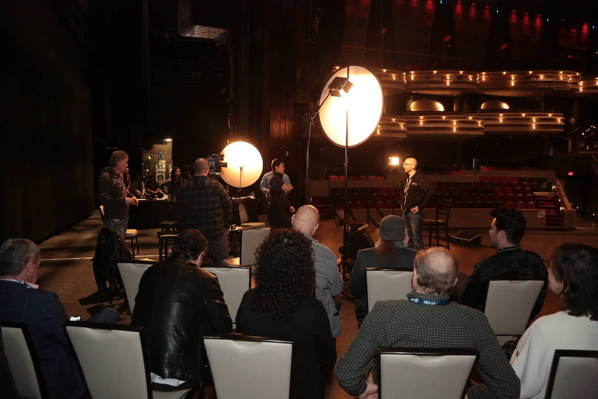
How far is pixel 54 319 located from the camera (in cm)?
185

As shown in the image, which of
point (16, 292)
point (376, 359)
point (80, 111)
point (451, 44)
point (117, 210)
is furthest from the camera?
point (451, 44)

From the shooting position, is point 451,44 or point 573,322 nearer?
point 573,322

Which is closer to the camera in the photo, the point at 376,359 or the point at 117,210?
the point at 376,359

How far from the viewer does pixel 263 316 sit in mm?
1668

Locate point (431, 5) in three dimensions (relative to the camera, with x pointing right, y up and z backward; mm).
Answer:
(6256, 9162, -18641)

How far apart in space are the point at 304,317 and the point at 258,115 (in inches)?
341

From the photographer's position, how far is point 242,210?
617 centimetres

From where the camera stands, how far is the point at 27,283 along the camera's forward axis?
1.97m

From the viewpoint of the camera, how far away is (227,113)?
14719 millimetres

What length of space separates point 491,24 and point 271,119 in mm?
15232

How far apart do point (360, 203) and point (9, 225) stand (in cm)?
778

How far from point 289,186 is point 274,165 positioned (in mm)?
521

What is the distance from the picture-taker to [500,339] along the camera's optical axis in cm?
275

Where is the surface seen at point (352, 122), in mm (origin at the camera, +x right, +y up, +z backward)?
(480, 688, -3516)

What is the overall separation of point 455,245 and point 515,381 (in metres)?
6.73

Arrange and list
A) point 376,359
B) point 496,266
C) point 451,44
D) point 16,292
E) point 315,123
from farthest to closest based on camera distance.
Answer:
point 451,44 > point 315,123 > point 496,266 > point 16,292 > point 376,359

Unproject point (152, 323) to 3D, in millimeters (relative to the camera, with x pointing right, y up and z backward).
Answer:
(-699, -592, -1887)

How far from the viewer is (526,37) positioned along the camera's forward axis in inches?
780

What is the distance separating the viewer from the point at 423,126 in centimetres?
1548

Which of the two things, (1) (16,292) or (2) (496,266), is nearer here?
(1) (16,292)

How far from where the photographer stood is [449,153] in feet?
60.1

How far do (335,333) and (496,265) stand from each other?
115cm
